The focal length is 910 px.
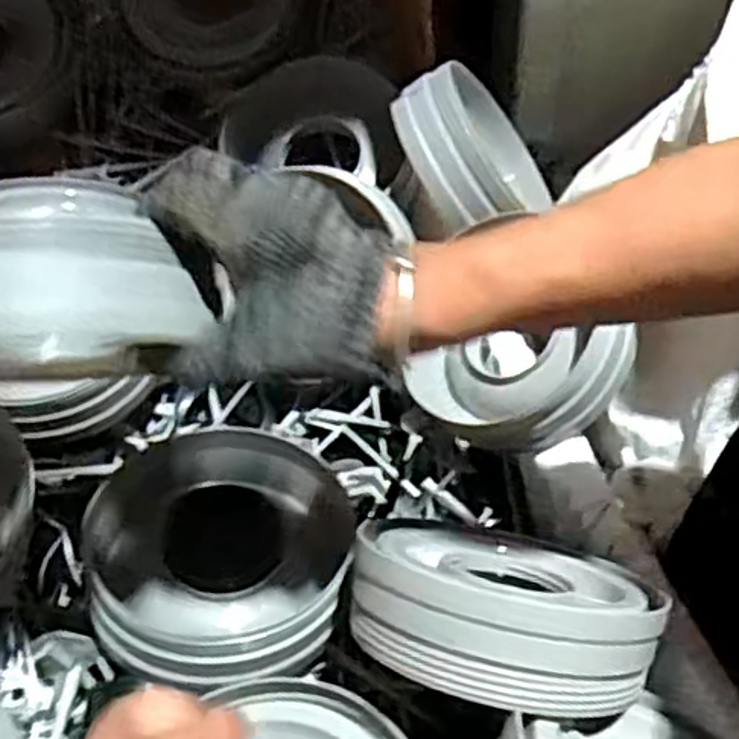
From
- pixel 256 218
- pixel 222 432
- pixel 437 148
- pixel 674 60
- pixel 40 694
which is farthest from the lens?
pixel 674 60

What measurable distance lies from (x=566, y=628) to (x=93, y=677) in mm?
297

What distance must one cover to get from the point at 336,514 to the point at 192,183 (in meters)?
0.29

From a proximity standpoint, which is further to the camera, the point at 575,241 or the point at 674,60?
the point at 674,60

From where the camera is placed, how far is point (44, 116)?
30.58 inches

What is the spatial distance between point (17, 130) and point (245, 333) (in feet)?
1.66

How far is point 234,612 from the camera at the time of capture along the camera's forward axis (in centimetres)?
53.0

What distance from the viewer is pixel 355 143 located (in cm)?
78.4

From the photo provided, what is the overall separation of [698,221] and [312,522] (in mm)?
332

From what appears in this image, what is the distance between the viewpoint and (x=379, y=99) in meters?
0.76

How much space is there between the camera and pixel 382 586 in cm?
43.0

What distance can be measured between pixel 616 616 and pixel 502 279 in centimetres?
16.2

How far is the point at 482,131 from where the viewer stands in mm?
766

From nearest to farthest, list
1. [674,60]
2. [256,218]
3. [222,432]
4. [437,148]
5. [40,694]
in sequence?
[256,218]
[40,694]
[222,432]
[437,148]
[674,60]

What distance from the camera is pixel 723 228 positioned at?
1.153ft

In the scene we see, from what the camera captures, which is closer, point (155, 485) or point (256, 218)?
point (256, 218)

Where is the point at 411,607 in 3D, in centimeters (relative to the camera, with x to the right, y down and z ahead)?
(1.9, 10.9, 41.5)

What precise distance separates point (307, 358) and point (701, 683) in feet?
0.95

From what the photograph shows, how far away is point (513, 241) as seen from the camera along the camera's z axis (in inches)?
15.17

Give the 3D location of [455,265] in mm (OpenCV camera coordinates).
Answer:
(36, -44, 380)

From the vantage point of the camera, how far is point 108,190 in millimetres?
739

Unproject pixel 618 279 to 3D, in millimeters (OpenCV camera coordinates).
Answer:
(102, -37, 368)
